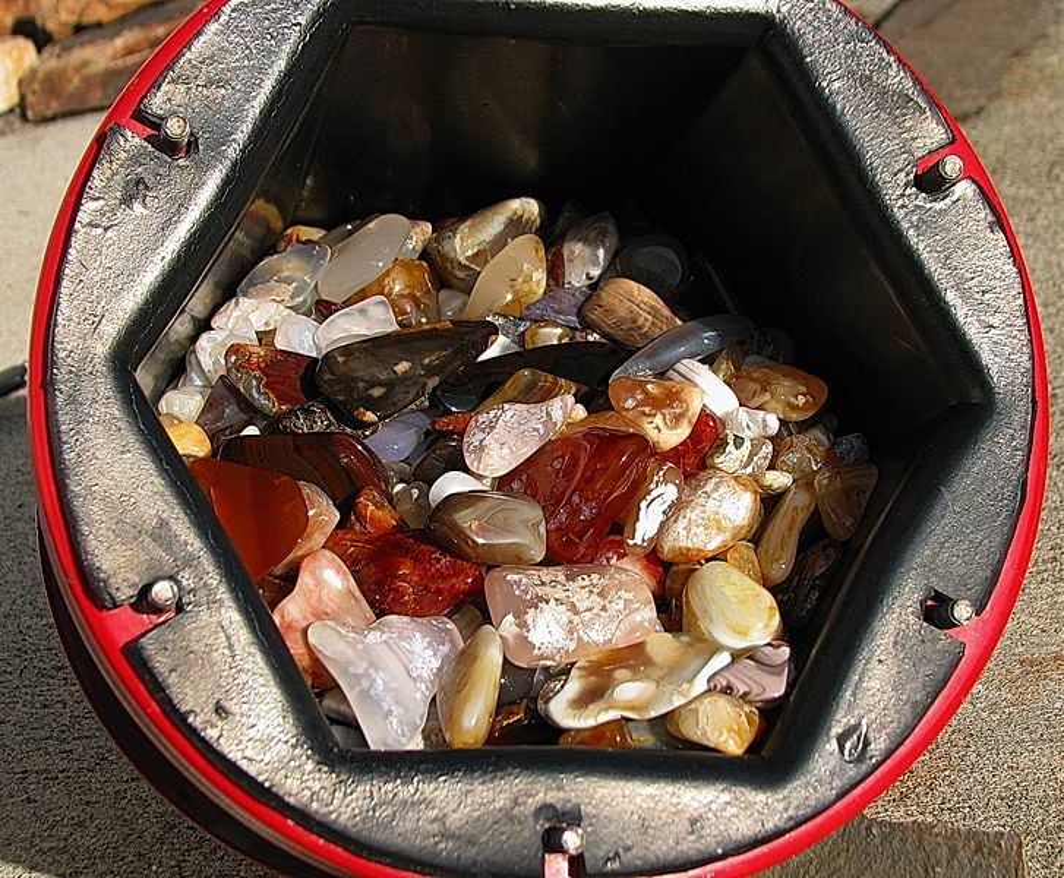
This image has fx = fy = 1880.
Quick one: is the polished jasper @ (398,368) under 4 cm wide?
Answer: Yes
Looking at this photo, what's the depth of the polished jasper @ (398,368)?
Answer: Approx. 44.1 cm
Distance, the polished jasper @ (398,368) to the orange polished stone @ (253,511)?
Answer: Approx. 5.8 cm
